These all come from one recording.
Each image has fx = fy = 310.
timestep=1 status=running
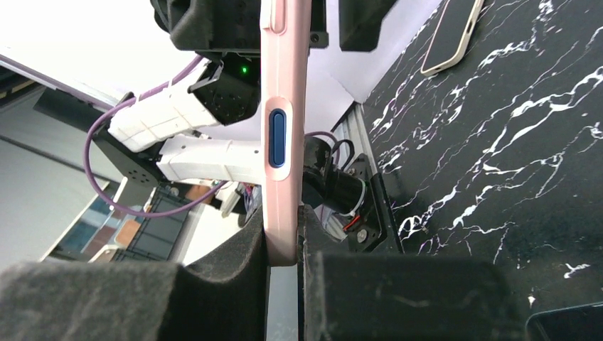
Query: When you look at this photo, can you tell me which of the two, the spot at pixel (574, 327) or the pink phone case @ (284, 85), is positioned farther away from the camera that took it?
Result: the spot at pixel (574, 327)
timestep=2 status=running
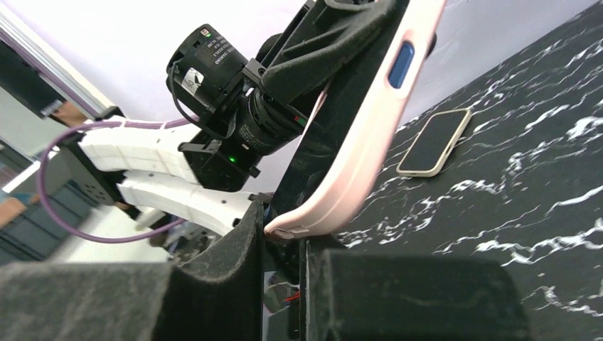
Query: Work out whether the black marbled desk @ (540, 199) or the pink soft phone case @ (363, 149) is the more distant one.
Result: the black marbled desk
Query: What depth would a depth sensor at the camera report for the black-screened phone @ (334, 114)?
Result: 12.5cm
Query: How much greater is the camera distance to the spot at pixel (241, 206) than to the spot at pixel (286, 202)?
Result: 29.2cm
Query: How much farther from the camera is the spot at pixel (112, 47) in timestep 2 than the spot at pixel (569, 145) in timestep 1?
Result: 33.0cm
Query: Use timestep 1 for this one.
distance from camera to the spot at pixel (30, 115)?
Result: 281.8cm
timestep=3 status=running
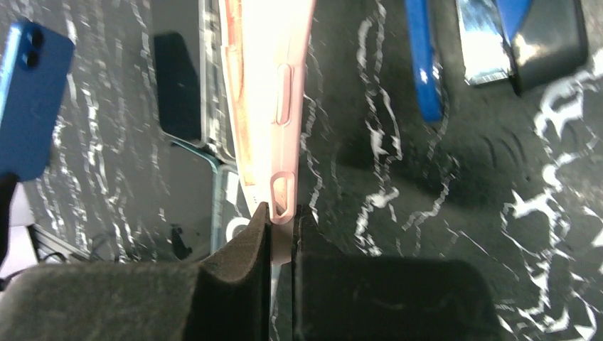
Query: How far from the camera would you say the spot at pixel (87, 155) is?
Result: 43.3cm
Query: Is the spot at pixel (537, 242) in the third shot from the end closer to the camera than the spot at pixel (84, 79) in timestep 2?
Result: yes
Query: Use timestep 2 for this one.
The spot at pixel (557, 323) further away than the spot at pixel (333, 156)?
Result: yes
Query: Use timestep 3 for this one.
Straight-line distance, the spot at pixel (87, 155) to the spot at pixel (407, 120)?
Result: 44.4cm
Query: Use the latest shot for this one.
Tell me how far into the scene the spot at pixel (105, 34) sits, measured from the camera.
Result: 32.9cm
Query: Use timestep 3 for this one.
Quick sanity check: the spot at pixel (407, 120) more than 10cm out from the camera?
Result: yes
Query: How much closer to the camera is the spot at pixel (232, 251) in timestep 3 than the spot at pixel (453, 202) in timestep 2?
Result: 32.0cm
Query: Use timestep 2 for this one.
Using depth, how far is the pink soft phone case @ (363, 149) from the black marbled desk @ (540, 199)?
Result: 33.9cm
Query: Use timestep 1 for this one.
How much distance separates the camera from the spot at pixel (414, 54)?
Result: 55.4cm
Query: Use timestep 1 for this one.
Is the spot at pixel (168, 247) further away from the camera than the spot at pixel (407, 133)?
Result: yes
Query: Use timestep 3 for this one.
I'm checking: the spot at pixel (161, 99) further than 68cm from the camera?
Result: no
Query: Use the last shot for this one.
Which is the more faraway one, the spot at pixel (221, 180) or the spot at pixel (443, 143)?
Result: the spot at pixel (221, 180)
